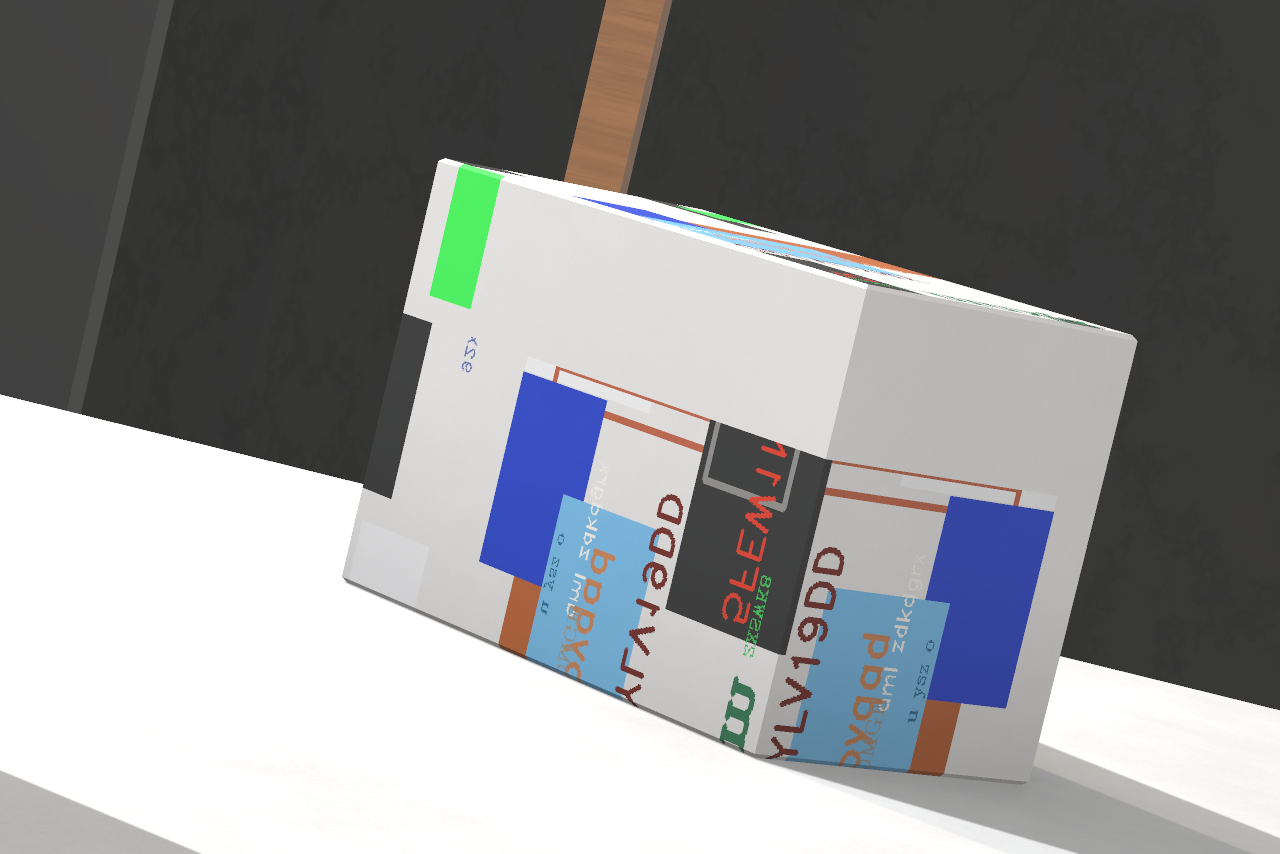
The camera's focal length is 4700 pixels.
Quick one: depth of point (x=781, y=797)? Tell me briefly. Maybe 732 mm.
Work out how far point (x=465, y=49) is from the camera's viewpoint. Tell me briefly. 5053 mm, roughly.
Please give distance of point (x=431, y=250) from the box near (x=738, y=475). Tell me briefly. Close to 98 mm.
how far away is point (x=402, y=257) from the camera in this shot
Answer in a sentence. It's roughly 5095 mm from the lens.
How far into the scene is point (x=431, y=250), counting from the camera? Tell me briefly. 847 mm from the camera.
